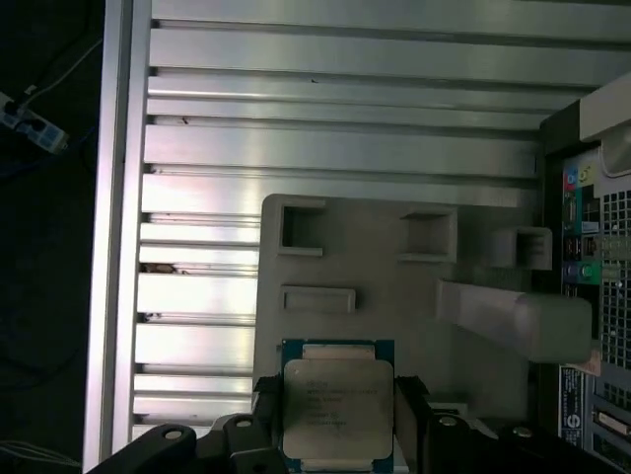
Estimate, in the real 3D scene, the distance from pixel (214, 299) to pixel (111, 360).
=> 95 millimetres
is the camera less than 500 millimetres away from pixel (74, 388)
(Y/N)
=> N
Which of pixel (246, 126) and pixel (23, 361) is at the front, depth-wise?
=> pixel (246, 126)
